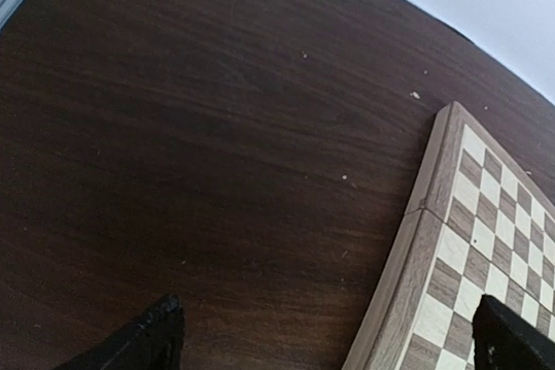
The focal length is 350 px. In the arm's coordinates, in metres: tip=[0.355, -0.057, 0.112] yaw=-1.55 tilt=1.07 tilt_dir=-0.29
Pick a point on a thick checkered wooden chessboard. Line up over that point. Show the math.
Thick checkered wooden chessboard: at (480, 232)
Where the gripper would land: (238, 321)
Offset right in the picture ≈ 0.188 m
Offset up in the picture ≈ 0.072 m
Picture right, in the arm's axes = (cos(yaw), sin(yaw)) = (cos(-1.55), sin(-1.55)) = (0.021, -1.000)
Picture up, in the arm's axes = (-sin(yaw), cos(yaw)) = (1.000, 0.021)
Move = offset right × picture right + offset up × picture up = 0.188 × (0.021, -1.000) + 0.072 × (1.000, 0.021) = (0.076, -0.186) m
New position = tip + move = (0.355, -0.057) + (0.076, -0.186) = (0.431, -0.243) m
Length of the move = √(0.076² + (-0.186)²) = 0.201 m
Lined up before the move (within 0.02 m)? 0.201 ≥ 0.02, so no
